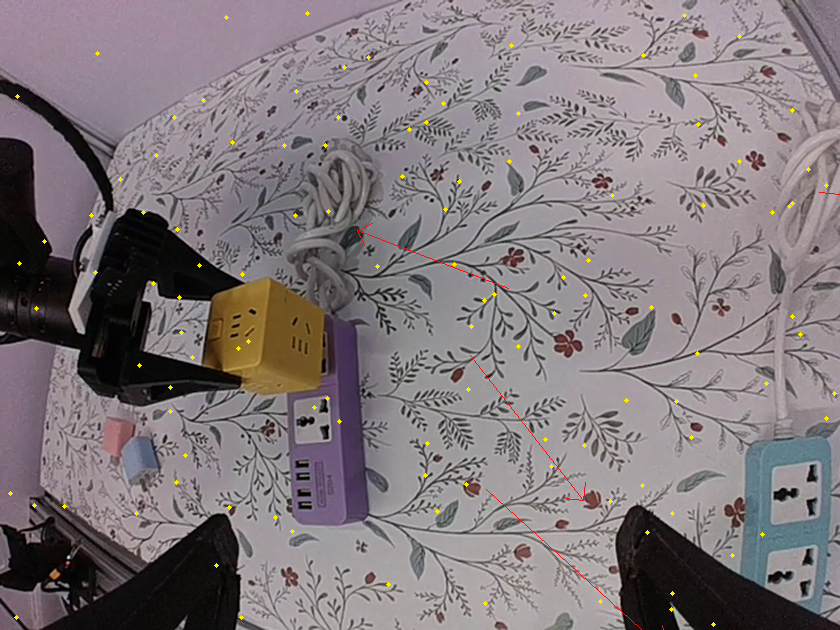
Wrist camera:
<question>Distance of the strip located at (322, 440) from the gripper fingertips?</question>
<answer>23.2 cm.</answer>
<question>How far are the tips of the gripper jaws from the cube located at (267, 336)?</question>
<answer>19.1 cm.</answer>
